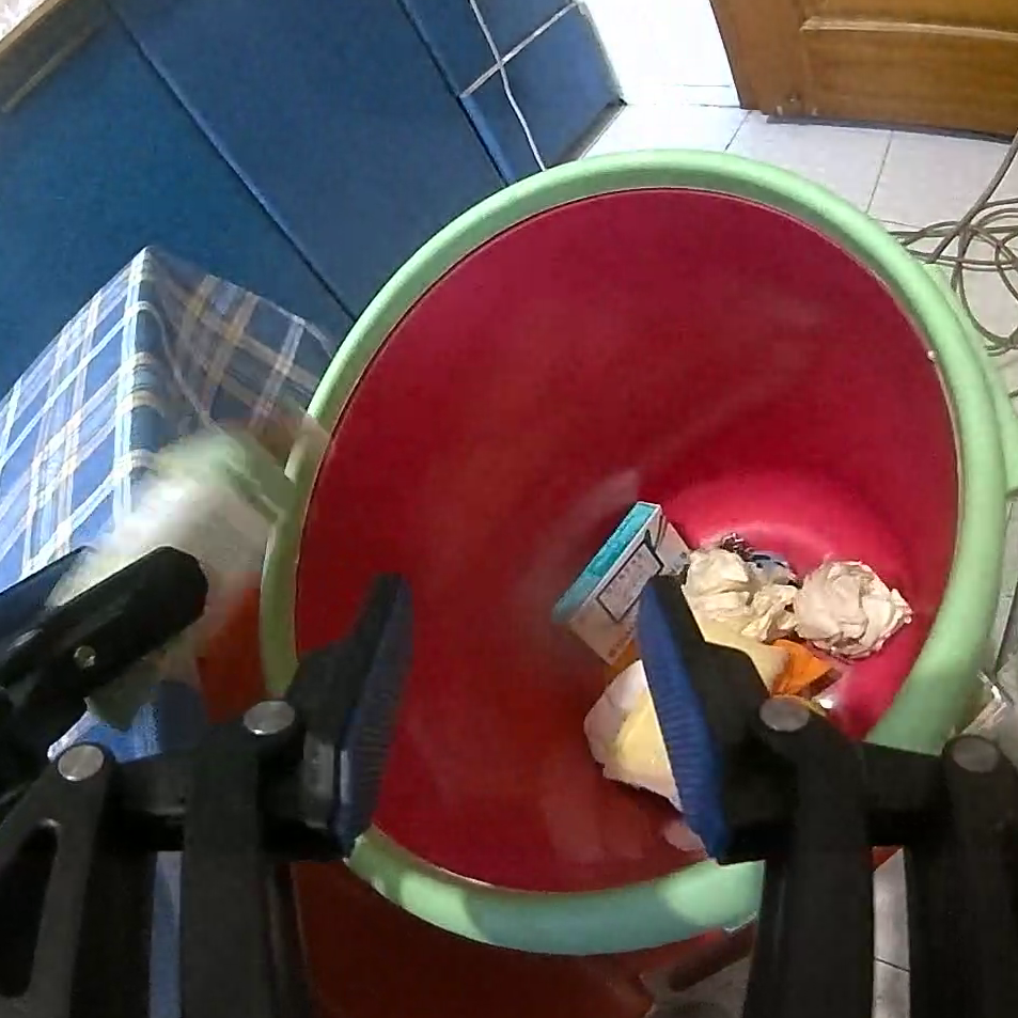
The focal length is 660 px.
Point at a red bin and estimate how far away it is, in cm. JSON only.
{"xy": [976, 487], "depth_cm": 11.5}
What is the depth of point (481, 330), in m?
0.281
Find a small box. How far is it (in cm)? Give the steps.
Pixel: (621, 577)
Edge pixels: (582, 640), (672, 526)
Span in pixels = √((672 - 582)² + (640 - 526)²) = 145 px
Physical span ≈ 8.8 cm
Distance = focal length · physical span / span in pixels = 660 · 8.8 / 145 = 40.1 cm
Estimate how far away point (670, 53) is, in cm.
114.3
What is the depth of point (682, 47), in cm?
111.7
